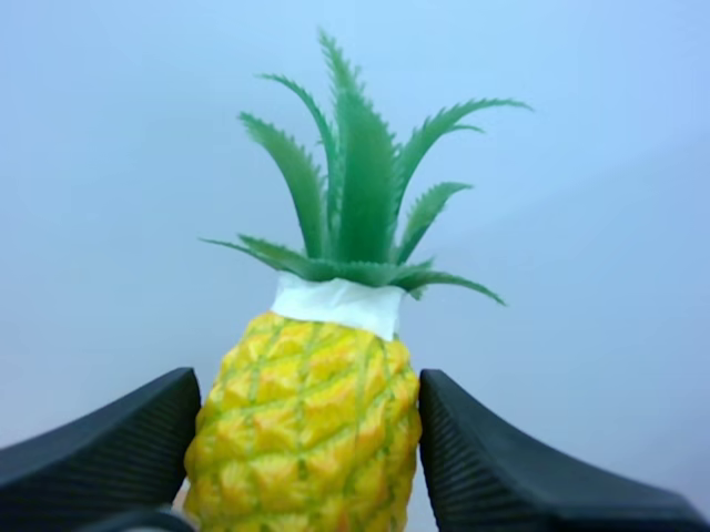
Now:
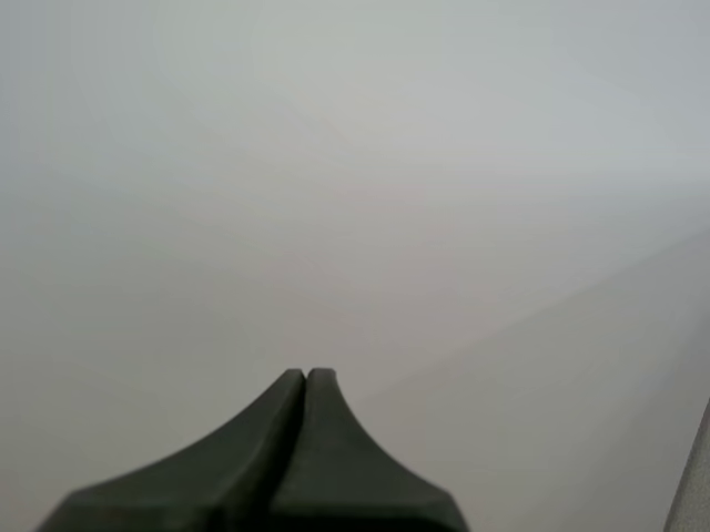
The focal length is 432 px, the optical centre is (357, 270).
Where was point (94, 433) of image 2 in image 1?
[157, 234]
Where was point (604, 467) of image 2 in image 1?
out of view
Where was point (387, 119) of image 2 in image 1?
out of view
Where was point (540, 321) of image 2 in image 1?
out of view
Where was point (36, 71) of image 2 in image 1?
out of view
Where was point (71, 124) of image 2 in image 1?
out of view
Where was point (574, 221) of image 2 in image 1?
out of view
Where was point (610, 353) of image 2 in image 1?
out of view
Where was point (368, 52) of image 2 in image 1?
out of view
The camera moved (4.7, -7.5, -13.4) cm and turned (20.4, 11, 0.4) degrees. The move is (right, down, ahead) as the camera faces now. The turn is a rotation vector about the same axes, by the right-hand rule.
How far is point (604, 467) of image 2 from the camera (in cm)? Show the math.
Match in image 1: out of view, so can't triangulate
Estimated depth ≈ 43.4 cm
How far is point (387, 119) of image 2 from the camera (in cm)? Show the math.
Match in image 1: out of view, so can't triangulate
Estimated depth ≈ 36.2 cm
